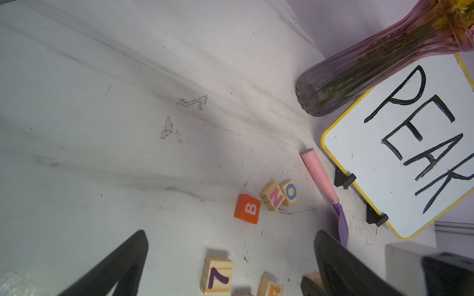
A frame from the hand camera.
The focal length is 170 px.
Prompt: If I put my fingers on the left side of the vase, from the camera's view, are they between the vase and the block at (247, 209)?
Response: yes

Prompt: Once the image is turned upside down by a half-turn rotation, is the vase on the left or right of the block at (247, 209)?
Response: left

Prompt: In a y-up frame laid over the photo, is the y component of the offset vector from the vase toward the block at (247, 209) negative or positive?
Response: negative

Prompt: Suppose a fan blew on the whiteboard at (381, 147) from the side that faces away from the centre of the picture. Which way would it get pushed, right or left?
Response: left

